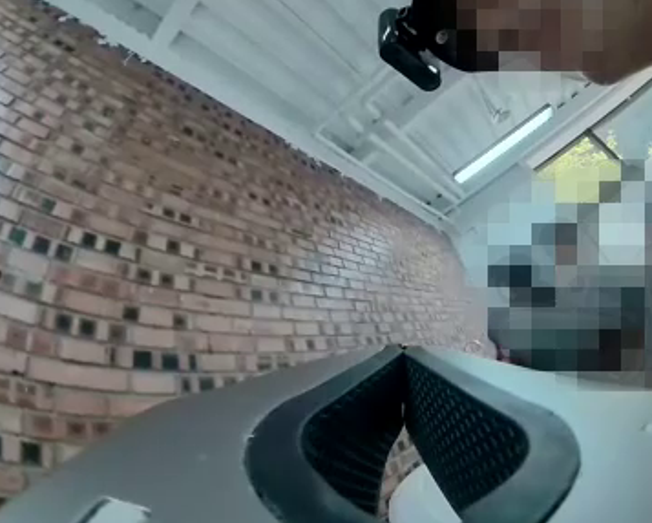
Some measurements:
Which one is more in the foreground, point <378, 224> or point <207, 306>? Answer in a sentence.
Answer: Point <207, 306> is the nearer one.
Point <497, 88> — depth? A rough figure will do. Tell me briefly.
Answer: Maybe 1.8m.
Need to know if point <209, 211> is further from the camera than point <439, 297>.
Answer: No
